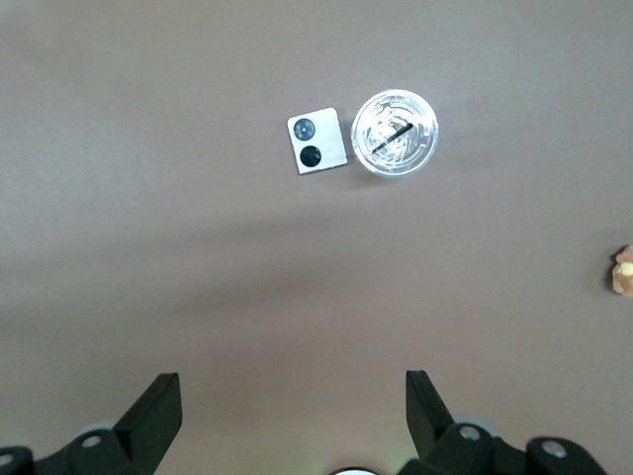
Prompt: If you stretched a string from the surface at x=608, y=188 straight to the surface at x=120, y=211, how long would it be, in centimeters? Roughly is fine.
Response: Close to 76 cm.

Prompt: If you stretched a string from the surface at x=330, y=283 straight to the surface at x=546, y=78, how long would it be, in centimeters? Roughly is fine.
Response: Close to 43 cm.

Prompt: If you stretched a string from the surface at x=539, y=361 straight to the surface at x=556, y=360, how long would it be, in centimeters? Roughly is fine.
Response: Close to 3 cm.

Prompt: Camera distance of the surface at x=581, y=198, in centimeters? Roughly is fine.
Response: The surface at x=581, y=198 sits about 57 cm away.

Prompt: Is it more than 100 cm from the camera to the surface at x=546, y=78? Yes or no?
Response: No.

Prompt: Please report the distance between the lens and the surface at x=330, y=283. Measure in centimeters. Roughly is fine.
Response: 62 cm from the camera.

